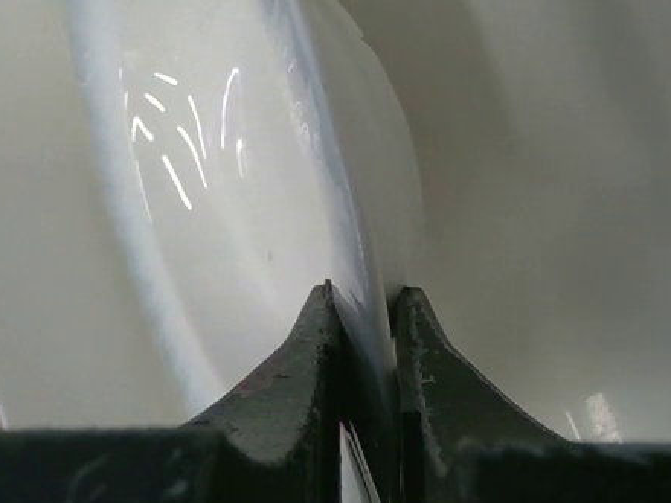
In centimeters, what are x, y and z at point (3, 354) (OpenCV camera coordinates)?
(-12.1, 3.7, 25.6)

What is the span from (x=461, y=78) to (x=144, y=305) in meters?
0.159

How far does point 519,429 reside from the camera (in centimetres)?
7.6

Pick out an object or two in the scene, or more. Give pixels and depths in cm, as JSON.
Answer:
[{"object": "white plate", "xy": [192, 147], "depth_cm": 22.4}]

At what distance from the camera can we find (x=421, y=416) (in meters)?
0.080

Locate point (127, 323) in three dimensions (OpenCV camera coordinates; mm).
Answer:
(-81, 28, 270)

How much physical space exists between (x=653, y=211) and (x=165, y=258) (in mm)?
174

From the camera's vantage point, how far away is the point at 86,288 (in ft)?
0.880

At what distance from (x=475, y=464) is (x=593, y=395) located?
14.3 cm

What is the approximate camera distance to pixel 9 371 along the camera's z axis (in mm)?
255

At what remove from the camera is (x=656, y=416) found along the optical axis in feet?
0.498

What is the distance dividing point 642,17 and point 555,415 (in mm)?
102

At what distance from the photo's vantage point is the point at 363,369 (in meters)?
0.113

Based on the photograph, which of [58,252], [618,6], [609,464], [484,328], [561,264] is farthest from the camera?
[58,252]

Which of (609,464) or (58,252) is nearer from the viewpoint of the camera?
(609,464)

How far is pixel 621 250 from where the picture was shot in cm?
15.0

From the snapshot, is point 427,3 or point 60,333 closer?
point 427,3

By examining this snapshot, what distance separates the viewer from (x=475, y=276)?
182 mm
